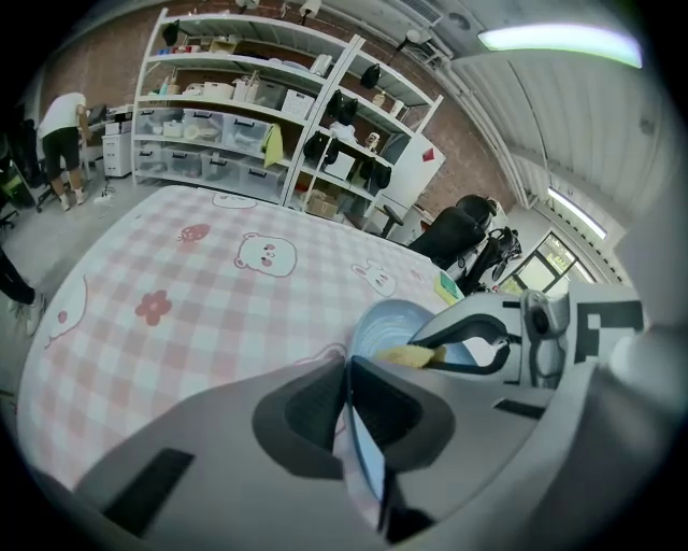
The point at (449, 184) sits 230.1 centimetres from the camera.
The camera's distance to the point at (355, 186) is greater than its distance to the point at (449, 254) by 77.8 centimetres.
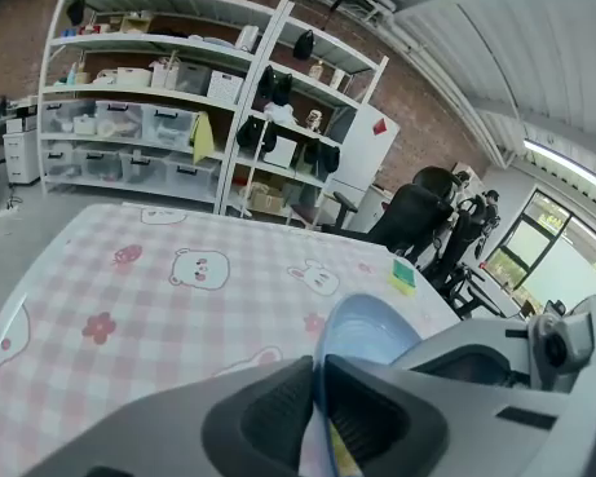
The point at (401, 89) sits 205.7 centimetres from the camera.
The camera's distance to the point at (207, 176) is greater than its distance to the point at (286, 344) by 141.1 centimetres.
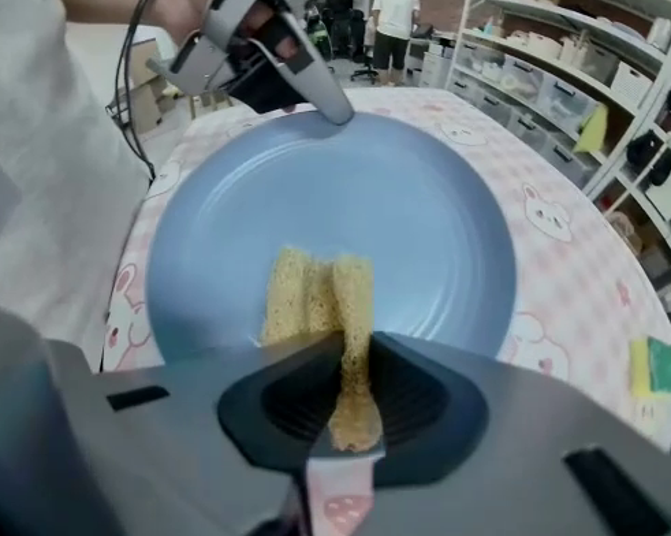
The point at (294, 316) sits 11.9 centimetres from the camera.
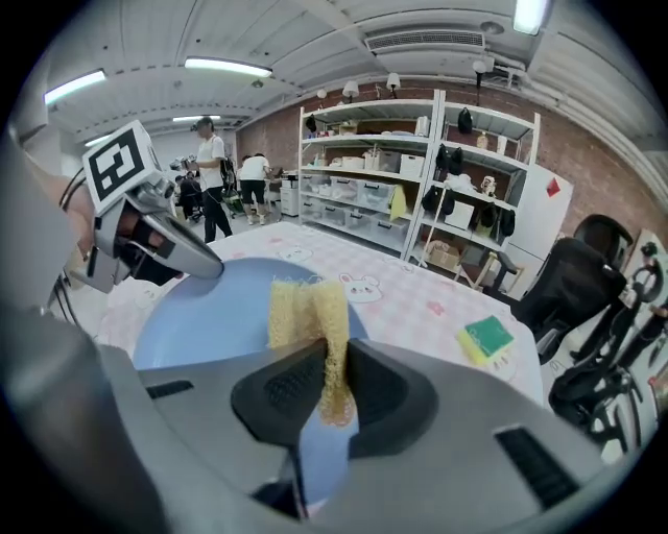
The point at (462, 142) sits 132.5 centimetres from the camera.
